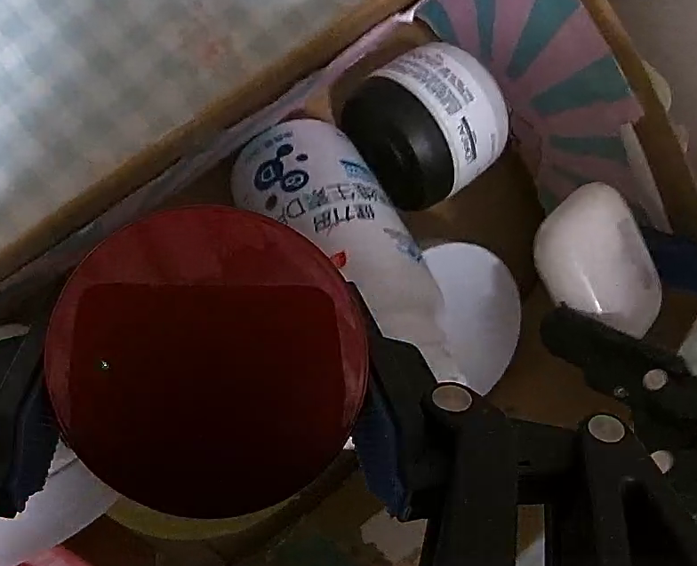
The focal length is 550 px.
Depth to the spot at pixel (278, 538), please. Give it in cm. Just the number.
22.6

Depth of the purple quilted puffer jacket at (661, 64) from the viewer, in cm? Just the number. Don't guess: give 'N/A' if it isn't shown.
N/A

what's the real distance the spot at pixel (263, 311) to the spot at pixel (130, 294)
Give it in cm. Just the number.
2.1

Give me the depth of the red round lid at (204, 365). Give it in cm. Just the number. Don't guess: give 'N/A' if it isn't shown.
8.3

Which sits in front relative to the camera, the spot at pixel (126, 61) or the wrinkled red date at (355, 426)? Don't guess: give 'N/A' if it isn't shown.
N/A

